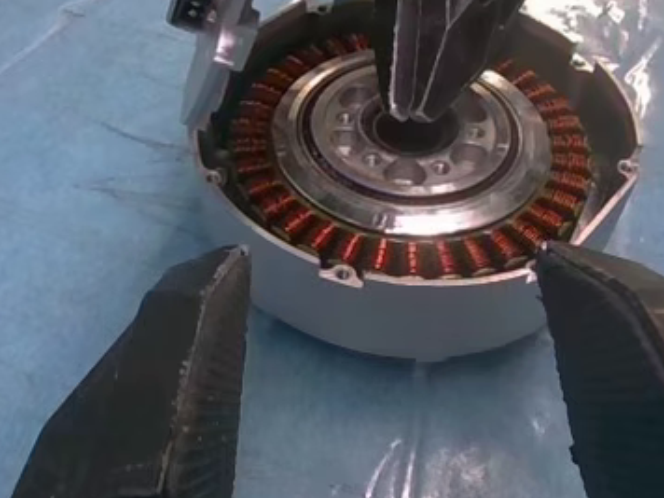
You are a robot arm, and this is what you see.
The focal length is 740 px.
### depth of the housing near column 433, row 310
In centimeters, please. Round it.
14 cm.

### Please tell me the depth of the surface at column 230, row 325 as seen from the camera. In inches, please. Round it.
4 in.

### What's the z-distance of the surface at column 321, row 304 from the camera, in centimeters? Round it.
14 cm.

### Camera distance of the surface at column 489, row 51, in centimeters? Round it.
13 cm.

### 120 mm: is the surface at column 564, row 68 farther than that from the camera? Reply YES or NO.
YES.

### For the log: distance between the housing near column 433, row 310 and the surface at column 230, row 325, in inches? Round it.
2 in.

